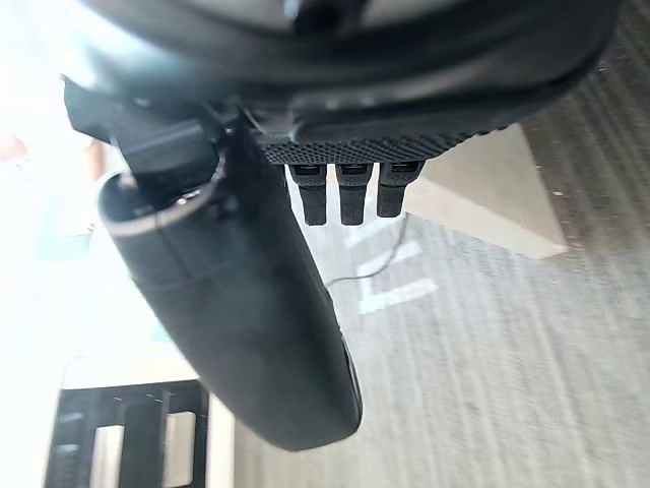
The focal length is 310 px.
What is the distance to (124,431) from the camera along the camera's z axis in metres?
1.05

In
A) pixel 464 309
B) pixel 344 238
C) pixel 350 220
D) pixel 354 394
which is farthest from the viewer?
pixel 344 238

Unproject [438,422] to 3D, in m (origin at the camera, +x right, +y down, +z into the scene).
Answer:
(0.274, 0.440, 0.774)

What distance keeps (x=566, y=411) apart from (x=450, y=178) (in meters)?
0.54

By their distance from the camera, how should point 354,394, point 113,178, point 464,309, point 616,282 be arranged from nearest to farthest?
point 113,178, point 354,394, point 616,282, point 464,309

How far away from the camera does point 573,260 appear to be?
602mm

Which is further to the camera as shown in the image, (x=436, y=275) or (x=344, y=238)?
(x=344, y=238)

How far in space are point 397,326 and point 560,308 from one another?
41.6 centimetres

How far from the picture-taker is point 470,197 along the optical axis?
0.38 metres

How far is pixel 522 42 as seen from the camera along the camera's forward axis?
4.4 cm

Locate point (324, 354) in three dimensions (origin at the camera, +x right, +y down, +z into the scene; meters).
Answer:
(-0.001, 0.023, 0.065)

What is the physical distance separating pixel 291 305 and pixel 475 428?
83.1cm

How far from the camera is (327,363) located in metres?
0.07

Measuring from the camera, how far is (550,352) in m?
0.61

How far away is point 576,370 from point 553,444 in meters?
0.15

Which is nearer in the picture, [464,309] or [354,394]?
[354,394]

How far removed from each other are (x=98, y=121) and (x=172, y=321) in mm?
36

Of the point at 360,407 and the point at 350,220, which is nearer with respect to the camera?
the point at 360,407

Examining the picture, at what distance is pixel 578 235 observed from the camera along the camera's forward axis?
0.60 m

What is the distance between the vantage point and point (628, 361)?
1.701ft

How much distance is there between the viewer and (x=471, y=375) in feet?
2.38

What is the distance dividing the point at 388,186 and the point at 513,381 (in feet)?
2.31

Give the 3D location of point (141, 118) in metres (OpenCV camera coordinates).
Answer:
(-0.031, -0.022, 0.051)
